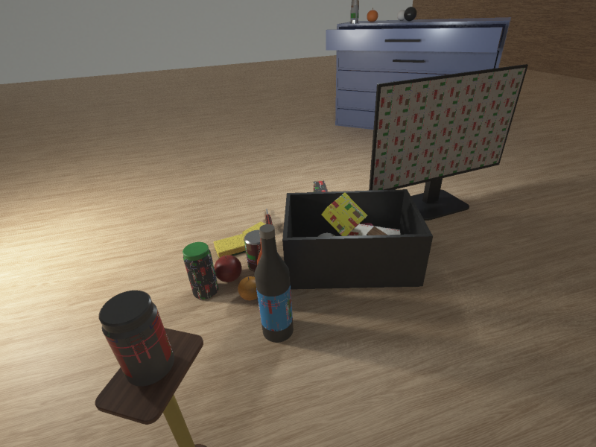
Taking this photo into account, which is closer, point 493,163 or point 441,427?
point 441,427

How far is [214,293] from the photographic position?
957 mm

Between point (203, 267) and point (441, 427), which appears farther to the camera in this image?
point (203, 267)

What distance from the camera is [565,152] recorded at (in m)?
1.710

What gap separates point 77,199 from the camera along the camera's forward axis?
4.932 feet

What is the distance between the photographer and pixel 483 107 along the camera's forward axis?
118.0 cm

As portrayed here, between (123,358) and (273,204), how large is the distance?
1019mm

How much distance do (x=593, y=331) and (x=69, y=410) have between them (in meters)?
1.168

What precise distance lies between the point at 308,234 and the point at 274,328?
438 millimetres

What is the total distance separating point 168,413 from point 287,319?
0.342m

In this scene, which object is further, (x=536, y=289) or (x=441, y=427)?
(x=536, y=289)

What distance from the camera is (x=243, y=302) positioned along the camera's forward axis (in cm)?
93.6

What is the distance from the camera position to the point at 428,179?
1.251m

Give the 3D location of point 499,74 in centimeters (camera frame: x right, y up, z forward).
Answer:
(66.3, 48.9, 113.6)

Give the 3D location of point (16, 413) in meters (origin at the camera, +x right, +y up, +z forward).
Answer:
(-0.574, -0.386, 0.702)

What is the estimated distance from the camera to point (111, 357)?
0.805 metres

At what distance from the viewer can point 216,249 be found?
1104mm
